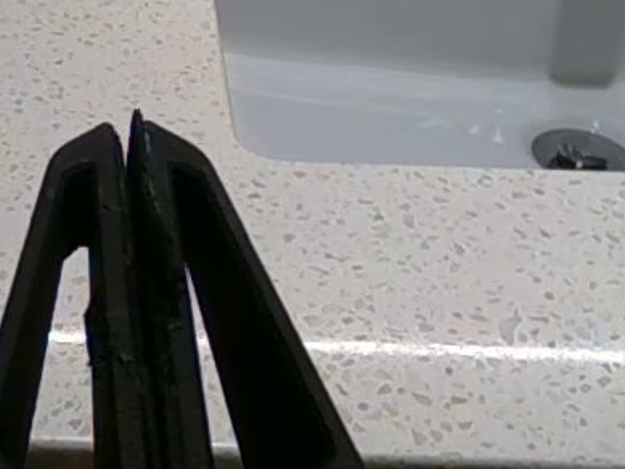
From the viewpoint of this photo, point column 155, row 98 is 40.3cm away.
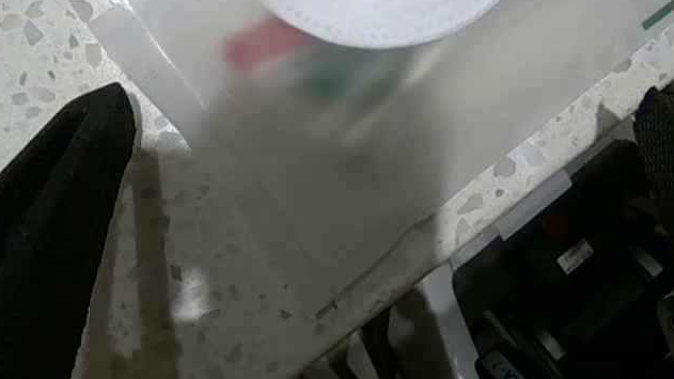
From the viewpoint of this photo, point column 314, row 318 is 13.8cm away.
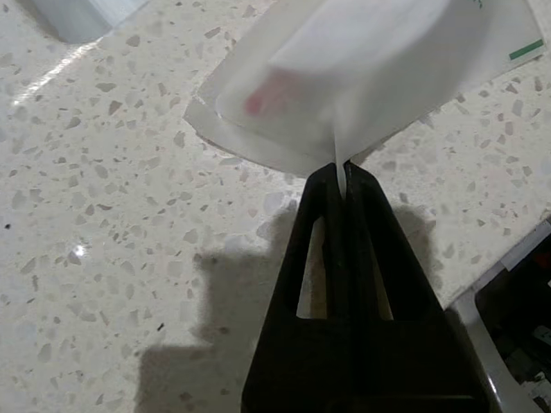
From the viewpoint of this photo, point column 142, row 310 is 13.0cm away.
